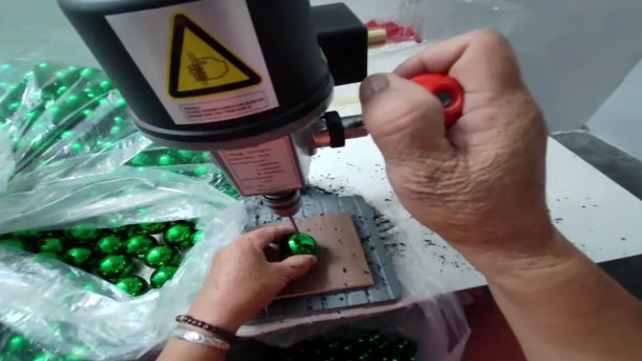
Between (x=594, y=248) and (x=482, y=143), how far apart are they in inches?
13.96

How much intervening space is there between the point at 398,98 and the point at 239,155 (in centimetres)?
9.2

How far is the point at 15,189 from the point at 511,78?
45.7 cm

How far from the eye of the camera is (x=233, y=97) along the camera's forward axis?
11.3cm

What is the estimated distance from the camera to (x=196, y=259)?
323 millimetres

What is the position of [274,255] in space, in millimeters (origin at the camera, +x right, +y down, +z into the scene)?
(-47, 100, 325)

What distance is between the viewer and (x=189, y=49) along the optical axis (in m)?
0.098

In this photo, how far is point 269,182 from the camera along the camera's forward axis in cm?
19.6

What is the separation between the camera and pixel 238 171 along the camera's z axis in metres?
0.184

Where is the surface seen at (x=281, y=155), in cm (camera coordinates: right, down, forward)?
(-2.1, -1.7, 17.8)

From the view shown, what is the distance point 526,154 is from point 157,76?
0.128 metres

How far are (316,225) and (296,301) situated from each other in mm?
106

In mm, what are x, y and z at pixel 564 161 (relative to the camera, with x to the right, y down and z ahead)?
(325, -33, 455)

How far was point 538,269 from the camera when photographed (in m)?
0.134

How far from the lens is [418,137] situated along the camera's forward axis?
11.1cm

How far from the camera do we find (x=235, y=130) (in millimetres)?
123

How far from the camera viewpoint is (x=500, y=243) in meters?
0.132
